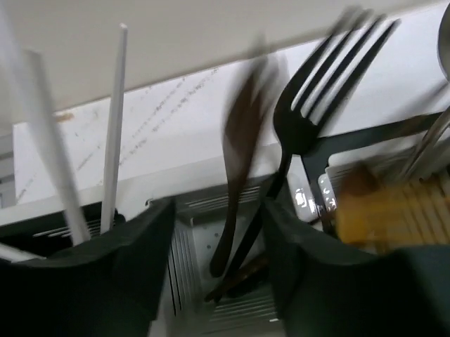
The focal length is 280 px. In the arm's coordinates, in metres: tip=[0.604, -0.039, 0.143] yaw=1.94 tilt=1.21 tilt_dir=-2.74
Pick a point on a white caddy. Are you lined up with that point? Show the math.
White caddy: pixel (211, 203)
Where the gripper would land if it went straight down: (216, 202)
Offset right in the image ≈ -0.003 m
Offset up in the image ≈ 0.000 m
Image right, in the arm's axes = (cos(yaw), sin(yaw)) = (cos(1.94), sin(1.94)) = (-0.361, 0.933)
Image up, in the arm's axes = (-sin(yaw), cos(yaw)) = (-0.933, -0.361)
Move = offset right × image right + offset up × image up = -0.003 × (-0.361, 0.933) + 0.000 × (-0.933, -0.361) = (0.001, -0.003) m
Target = tip + move = (0.604, -0.039) + (0.001, -0.003) = (0.605, -0.042) m
Length of the move = √(0.001² + (-0.003)²) = 0.003 m
Lined up (within 0.02 m)? 0.003 < 0.02, so yes
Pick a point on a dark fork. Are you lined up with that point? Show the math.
Dark fork: pixel (301, 126)
Where the gripper would land if it went straight down: (216, 202)
Offset right in the image ≈ 0.042 m
Offset up in the image ≈ 0.026 m
Image right, in the arm's axes = (cos(yaw), sin(yaw)) = (cos(1.94), sin(1.94)) = (-0.361, 0.933)
Image up, in the arm's axes = (-sin(yaw), cos(yaw)) = (-0.933, -0.361)
Move = offset right × image right + offset up × image up = 0.042 × (-0.361, 0.933) + 0.026 × (-0.933, -0.361) = (-0.039, 0.030) m
Target = tip + move = (0.604, -0.039) + (-0.039, 0.030) = (0.565, -0.009) m
Length of the move = √((-0.039)² + 0.030²) = 0.049 m
Lined up (within 0.02 m)? 0.049 ≥ 0.02, so no
